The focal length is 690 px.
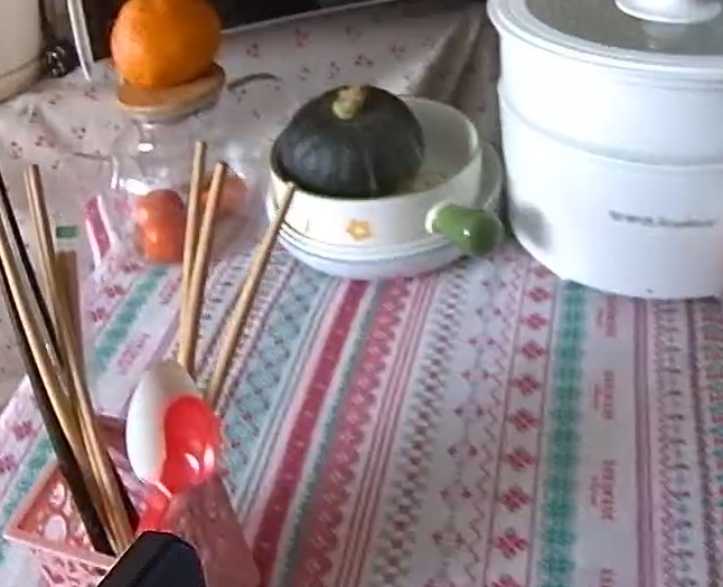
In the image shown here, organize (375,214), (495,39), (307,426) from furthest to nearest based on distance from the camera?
(495,39) > (375,214) > (307,426)

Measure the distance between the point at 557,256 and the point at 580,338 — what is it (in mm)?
62

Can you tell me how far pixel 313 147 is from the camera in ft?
1.821

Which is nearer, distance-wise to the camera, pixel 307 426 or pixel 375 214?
pixel 307 426

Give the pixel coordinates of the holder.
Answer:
(215,568)

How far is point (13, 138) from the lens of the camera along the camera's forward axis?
2.355 feet

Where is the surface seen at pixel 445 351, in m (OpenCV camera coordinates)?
(0.053, 0.037, 0.517)

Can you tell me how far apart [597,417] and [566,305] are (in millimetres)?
103

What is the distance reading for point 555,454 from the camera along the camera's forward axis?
441mm

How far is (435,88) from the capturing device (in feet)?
2.652

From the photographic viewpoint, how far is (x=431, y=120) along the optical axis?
0.611m

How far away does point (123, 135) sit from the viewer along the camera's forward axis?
59.7 cm

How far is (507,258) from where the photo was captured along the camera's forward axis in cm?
58.8

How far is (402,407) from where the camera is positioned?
1.586 feet

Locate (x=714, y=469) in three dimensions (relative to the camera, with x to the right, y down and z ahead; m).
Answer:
(0.190, 0.099, 0.411)

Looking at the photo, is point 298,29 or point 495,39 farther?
point 495,39

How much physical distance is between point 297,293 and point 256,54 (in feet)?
0.913

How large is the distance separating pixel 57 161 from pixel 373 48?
1.069ft
